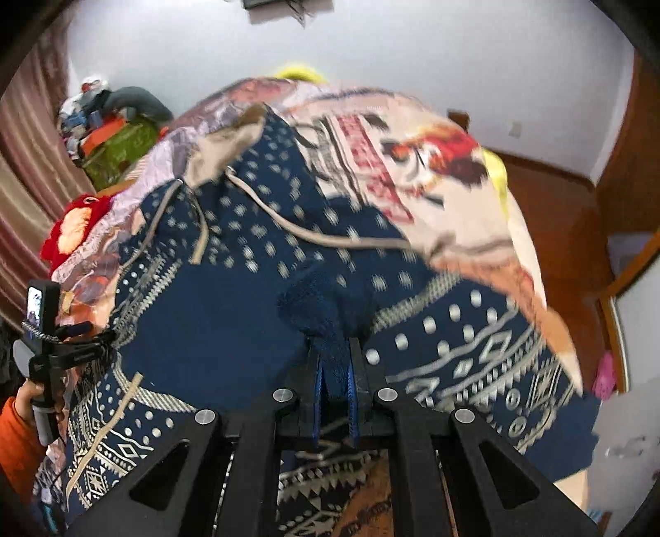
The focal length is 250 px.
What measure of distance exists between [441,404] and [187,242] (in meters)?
0.316

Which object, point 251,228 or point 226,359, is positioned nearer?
point 226,359

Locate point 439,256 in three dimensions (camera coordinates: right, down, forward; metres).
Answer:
(0.097, -0.020, 0.215)

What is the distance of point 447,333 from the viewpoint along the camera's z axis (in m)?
0.152

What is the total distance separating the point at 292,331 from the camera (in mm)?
181

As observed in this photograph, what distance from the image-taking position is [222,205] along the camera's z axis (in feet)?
0.849

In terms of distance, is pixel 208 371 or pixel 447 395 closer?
pixel 447 395

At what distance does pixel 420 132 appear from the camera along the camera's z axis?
0.339 metres

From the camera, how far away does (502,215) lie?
0.843 feet

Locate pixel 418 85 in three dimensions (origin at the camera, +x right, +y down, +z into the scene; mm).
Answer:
(454, -1019, 992)

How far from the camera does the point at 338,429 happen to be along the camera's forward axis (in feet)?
0.435

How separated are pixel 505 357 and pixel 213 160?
35.7 centimetres

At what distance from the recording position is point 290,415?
0.070 meters

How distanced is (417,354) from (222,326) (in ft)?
0.522

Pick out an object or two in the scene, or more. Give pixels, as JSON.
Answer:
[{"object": "wall", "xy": [412, 54]}]

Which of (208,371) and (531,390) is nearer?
(531,390)

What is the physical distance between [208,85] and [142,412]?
5.348 feet

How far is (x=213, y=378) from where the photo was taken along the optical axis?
17.7 cm
